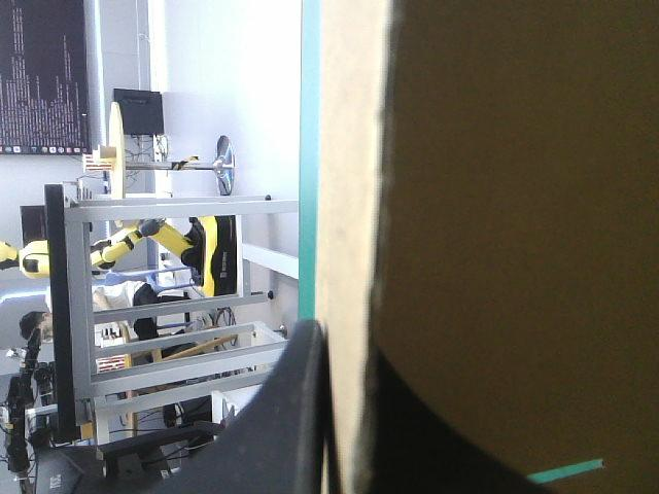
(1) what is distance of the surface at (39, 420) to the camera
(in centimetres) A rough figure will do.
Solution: About 146 centimetres
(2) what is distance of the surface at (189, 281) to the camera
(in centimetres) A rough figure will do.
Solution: About 309 centimetres
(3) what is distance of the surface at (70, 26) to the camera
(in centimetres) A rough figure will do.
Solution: About 408 centimetres
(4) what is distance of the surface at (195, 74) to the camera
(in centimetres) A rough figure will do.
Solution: About 335 centimetres
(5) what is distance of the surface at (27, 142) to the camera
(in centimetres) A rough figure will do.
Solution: About 409 centimetres
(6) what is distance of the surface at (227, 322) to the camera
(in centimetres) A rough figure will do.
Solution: About 284 centimetres
